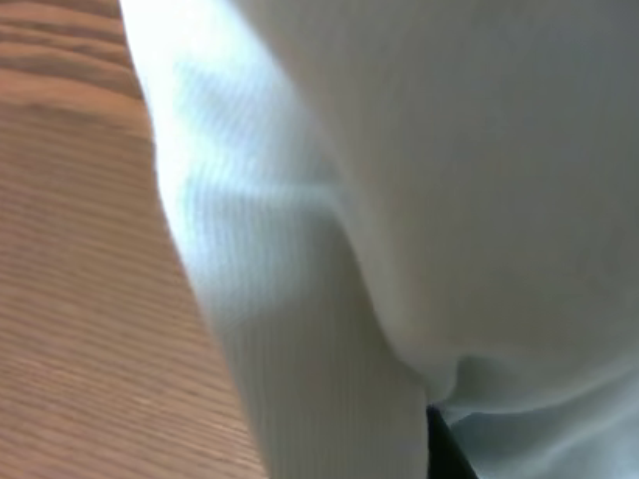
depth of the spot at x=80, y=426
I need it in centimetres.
19.3 centimetres
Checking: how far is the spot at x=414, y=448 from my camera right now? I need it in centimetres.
7.0 centimetres
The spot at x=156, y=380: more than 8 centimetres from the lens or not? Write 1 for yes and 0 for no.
1
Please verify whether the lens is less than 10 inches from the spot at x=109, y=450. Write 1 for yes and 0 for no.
1
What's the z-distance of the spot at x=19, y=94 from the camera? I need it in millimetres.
173 millimetres
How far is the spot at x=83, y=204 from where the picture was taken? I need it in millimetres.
174 millimetres
